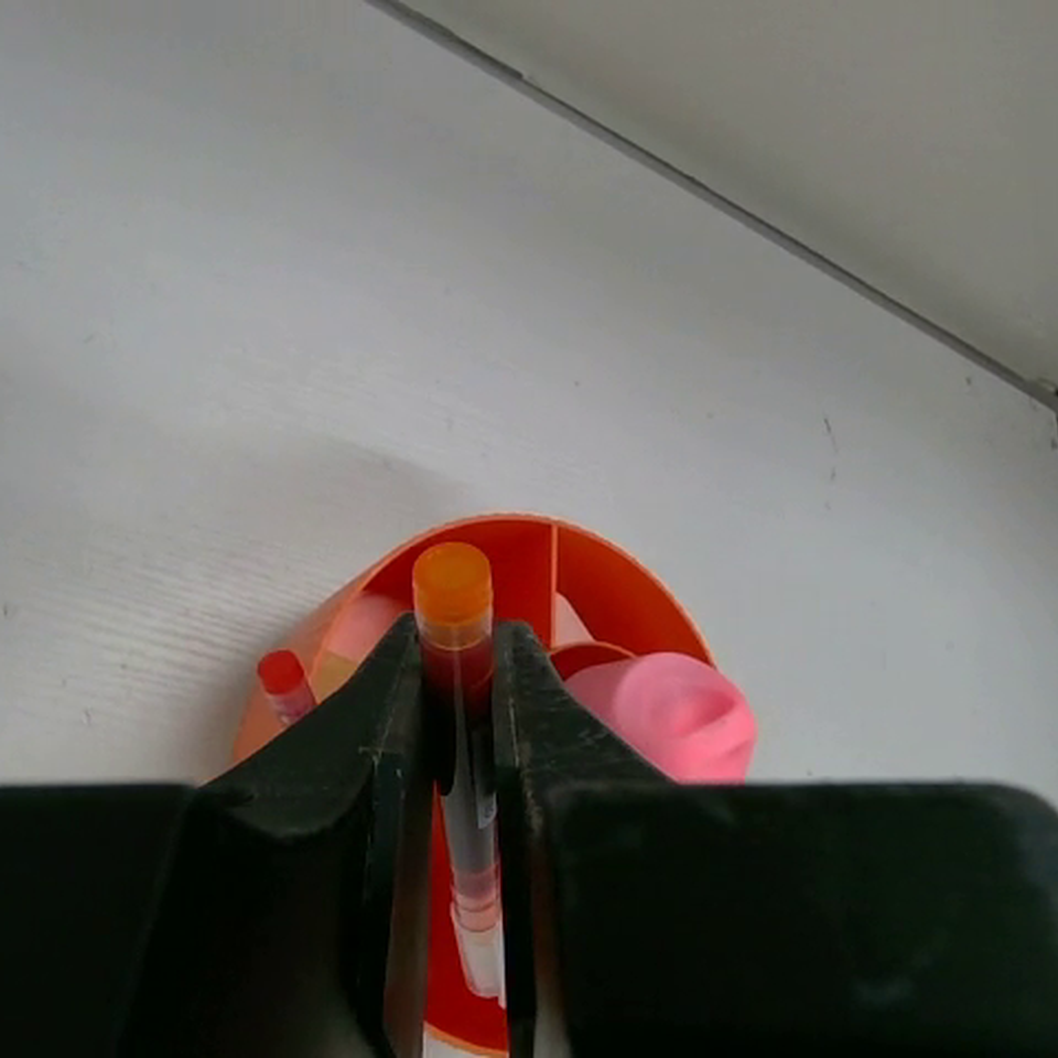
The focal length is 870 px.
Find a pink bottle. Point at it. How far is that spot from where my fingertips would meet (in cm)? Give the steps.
Where the fingertips would meet: pixel (470, 635), depth ≈ 14.9 cm
Pink bottle: pixel (682, 715), depth ≈ 19.1 cm
Forward = object depth - fingertip depth = 19.1 - 14.9 = 4.2 cm
Right of the fingertips ≈ 4.5 cm
Down from the fingertips ≈ 2.2 cm
Distance = √(forward² + right² + down²) = √(4.2² + 4.5² + 2.2²) = 6.5 cm
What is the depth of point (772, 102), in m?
0.48
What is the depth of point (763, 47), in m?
0.45
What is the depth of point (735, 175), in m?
0.53
